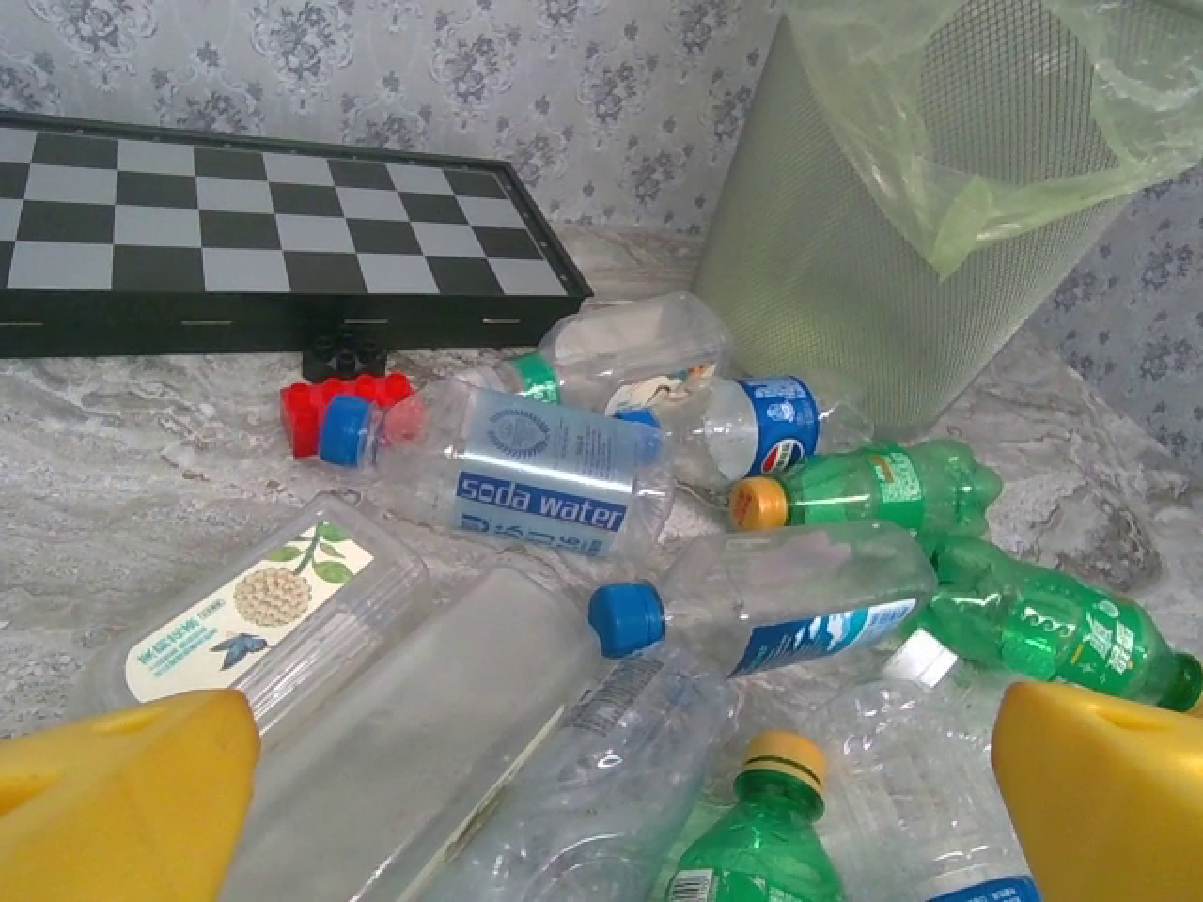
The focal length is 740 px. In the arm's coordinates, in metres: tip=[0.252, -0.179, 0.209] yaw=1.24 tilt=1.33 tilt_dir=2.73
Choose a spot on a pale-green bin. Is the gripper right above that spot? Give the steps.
Pale-green bin: at (903, 247)
Going straight down, the gripper lands: below the picture
Gap right in the picture ≈ 0.174 m
Gap up in the picture ≈ 0.328 m
Picture right, in the arm's axes = (cos(yaw), sin(yaw)) = (cos(1.24), sin(1.24)) = (0.325, 0.946)
Picture up, in the arm's axes = (-sin(yaw), cos(yaw)) = (-0.946, 0.325)
Move = gap right · picture right + gap up · picture up = 0.174 · (0.325, 0.946) + 0.328 · (-0.946, 0.325) = (-0.254, 0.271) m
Target = tip + move = (0.252, -0.179) + (-0.254, 0.271) = (-0.002, 0.092) m
Length of the move = √((-0.254)² + 0.271²) = 0.371 m
Lined up (within 0.02 m)? 0.371 ≥ 0.02, so no
